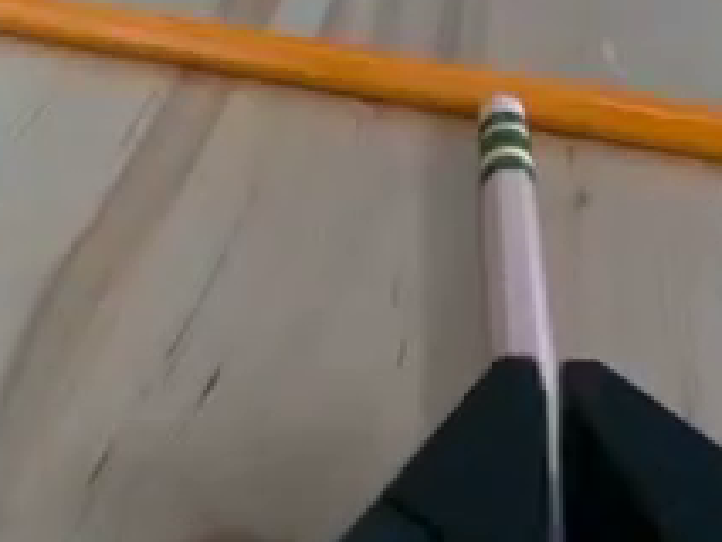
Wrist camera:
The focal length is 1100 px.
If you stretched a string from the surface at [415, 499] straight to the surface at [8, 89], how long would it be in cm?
16 cm
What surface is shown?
Light wood with visible grain
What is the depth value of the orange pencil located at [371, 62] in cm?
20 cm
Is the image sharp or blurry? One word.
Blurry
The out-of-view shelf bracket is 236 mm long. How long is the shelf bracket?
236 mm
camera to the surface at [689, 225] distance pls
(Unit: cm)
17 cm
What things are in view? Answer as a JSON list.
["orange pencil", "pale pink pencil with green bands", "black gripper fingers", "wooden surface"]
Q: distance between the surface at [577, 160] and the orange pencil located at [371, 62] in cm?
5 cm
